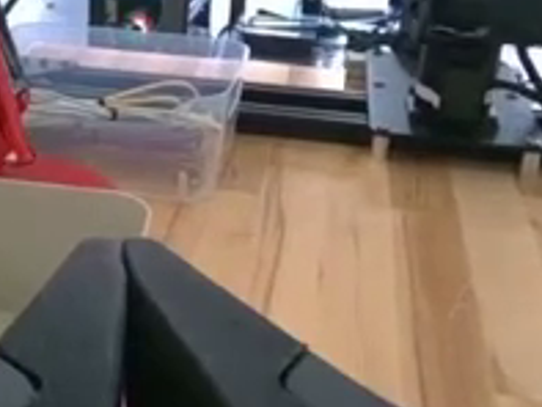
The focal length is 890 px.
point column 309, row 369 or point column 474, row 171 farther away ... Point column 474, row 171
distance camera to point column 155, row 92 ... 70 cm
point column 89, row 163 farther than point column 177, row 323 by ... 56 cm
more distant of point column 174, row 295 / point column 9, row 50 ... Point column 9, row 50
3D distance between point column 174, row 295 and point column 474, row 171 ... 65 cm
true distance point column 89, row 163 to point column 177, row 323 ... 57 cm
